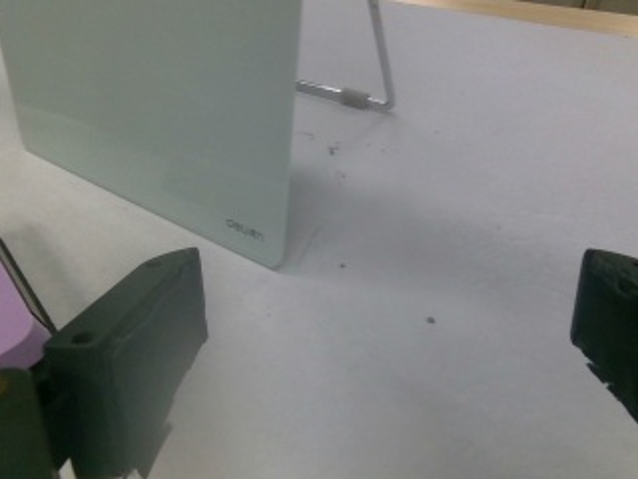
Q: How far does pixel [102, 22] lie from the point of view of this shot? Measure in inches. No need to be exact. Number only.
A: 8
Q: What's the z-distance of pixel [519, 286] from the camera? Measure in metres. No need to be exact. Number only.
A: 0.18
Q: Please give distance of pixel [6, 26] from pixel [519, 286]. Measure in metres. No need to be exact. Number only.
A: 0.30
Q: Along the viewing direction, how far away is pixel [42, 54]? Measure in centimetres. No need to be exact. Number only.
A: 24
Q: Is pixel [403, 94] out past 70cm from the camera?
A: No
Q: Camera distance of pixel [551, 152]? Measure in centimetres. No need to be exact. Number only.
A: 23
